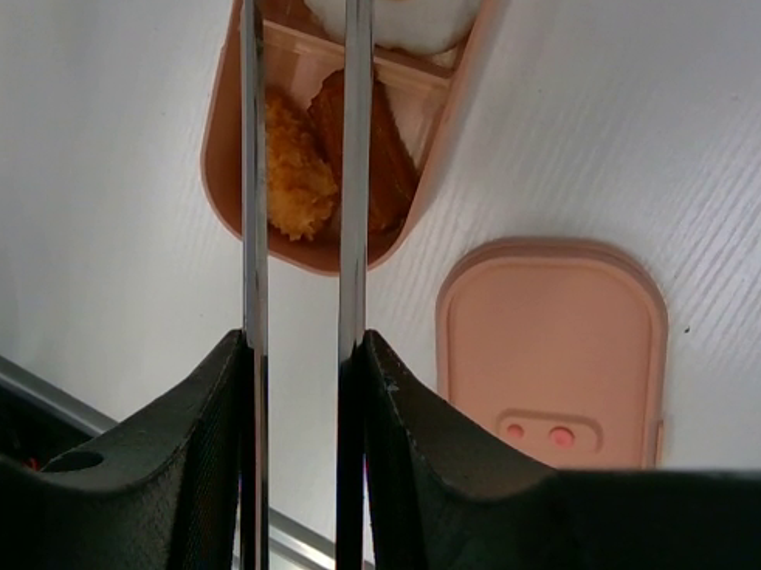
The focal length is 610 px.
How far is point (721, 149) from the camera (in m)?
0.24
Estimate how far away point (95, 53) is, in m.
0.33
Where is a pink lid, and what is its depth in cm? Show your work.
Pixel: (552, 327)
Edges: (437, 354), (664, 354)
Apparent size = 664 - 437 = 227 px
True size ≈ 10.0 cm
Distance from the camera = focal length · true size / apparent size = 610 · 10.0 / 227 = 26.9 cm
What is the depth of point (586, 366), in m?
0.28
